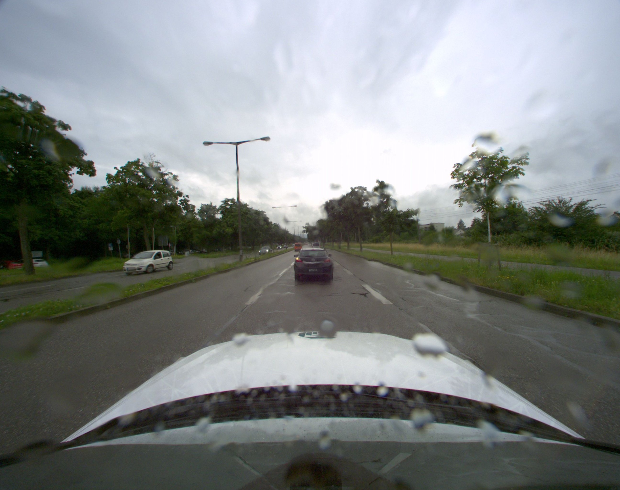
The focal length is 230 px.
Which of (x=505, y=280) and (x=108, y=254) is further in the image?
(x=108, y=254)

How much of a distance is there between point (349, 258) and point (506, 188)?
16.9 meters

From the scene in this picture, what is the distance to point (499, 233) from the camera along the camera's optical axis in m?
28.9

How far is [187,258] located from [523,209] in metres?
49.5

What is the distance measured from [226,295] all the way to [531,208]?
29.6 meters

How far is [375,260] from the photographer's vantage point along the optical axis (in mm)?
20546

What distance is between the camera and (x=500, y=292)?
6695mm

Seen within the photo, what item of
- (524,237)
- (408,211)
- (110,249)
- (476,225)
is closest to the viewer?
(408,211)

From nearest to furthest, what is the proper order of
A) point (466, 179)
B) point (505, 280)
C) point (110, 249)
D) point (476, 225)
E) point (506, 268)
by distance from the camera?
point (505, 280), point (506, 268), point (466, 179), point (476, 225), point (110, 249)

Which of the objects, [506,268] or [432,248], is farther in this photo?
[432,248]

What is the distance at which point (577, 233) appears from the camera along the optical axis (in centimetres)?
2041

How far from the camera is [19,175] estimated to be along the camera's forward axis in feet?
50.6

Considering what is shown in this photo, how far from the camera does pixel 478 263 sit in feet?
34.7

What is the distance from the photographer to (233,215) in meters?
57.7

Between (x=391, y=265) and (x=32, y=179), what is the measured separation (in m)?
23.9

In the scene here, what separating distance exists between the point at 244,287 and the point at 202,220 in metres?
56.9

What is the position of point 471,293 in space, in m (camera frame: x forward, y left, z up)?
(7.13, -4.83, -1.50)

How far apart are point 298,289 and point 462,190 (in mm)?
7617

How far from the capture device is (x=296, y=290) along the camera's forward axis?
8.90 metres

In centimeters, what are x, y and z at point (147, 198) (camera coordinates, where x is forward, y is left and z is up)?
(2293, 1651, 437)

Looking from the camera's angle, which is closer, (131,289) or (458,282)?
(131,289)

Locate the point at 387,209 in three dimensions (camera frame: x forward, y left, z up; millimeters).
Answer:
(20325, -6396, 2947)

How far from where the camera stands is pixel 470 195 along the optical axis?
896 cm
